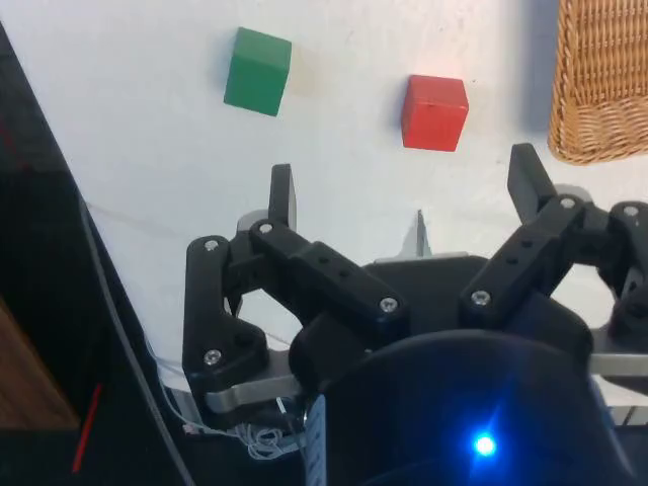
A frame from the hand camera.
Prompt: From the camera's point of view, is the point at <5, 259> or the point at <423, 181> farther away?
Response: the point at <5, 259>

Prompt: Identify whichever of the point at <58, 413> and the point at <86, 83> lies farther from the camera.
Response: the point at <58, 413>

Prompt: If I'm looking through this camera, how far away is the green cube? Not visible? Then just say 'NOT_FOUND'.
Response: approximately 52.6 centimetres

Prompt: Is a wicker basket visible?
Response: yes

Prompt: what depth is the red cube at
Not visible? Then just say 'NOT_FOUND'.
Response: approximately 55.2 centimetres

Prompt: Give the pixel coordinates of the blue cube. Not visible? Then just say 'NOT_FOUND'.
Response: NOT_FOUND

